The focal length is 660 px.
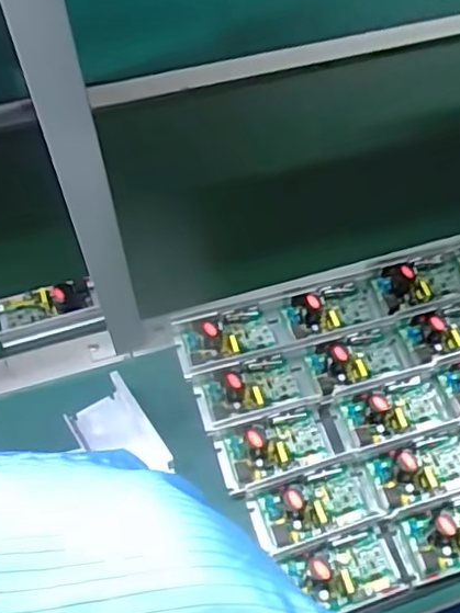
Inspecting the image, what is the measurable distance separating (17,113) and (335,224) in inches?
20.81

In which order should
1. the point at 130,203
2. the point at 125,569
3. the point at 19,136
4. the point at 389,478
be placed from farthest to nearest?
1. the point at 130,203
2. the point at 19,136
3. the point at 389,478
4. the point at 125,569

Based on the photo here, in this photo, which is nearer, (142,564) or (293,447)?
(142,564)

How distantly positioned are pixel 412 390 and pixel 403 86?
0.584m

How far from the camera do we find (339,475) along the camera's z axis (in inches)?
28.61

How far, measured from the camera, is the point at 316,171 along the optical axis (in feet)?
3.453

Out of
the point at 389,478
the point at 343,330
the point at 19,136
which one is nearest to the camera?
the point at 389,478

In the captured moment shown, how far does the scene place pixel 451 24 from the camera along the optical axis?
3.945ft

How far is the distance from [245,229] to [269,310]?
0.284 metres

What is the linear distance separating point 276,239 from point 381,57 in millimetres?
373

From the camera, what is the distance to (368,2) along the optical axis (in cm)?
130.6

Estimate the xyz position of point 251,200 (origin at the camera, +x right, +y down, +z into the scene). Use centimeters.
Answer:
(3.6, -17.2, 108.0)

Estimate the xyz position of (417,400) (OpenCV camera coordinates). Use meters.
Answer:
(0.225, 0.113, 0.775)

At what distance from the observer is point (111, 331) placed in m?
0.833

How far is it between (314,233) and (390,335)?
322mm

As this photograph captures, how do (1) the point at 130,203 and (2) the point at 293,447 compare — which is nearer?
(2) the point at 293,447

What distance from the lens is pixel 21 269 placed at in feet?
3.155

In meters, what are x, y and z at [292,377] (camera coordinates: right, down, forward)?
(0.077, 0.088, 0.803)

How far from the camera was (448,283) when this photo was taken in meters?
0.880

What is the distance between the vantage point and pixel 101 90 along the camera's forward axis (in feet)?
3.639

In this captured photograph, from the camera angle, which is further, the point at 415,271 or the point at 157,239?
the point at 157,239

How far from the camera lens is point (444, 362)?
30.68 inches

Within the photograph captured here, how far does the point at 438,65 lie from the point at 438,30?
10.1cm
